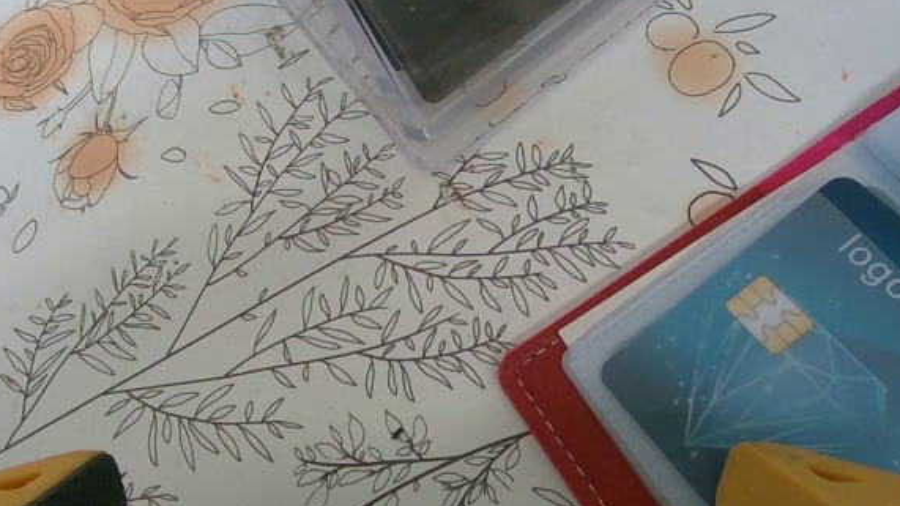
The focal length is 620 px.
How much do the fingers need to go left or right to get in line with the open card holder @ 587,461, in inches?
1.1 in to the right.
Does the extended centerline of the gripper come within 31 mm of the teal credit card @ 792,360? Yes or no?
No.
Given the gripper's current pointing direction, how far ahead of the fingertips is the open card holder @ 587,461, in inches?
Around 0.4 in.
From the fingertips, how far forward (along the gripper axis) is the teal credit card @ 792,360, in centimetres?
Around 1.2 cm.
